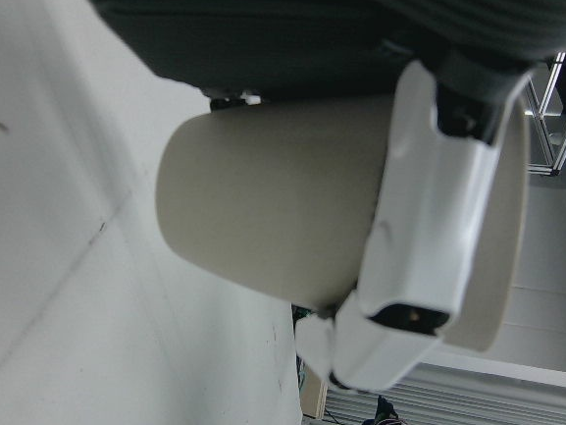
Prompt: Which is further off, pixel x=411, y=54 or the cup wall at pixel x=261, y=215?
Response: Farther: the cup wall at pixel x=261, y=215

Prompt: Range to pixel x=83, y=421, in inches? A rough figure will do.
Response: 12 inches or so.

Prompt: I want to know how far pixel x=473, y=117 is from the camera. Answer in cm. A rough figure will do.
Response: That's 7 centimetres.

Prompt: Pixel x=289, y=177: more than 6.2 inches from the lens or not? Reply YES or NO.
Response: NO

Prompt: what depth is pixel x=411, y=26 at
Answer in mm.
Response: About 72 millimetres from the camera.

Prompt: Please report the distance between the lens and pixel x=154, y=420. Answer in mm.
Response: Looks like 403 millimetres.

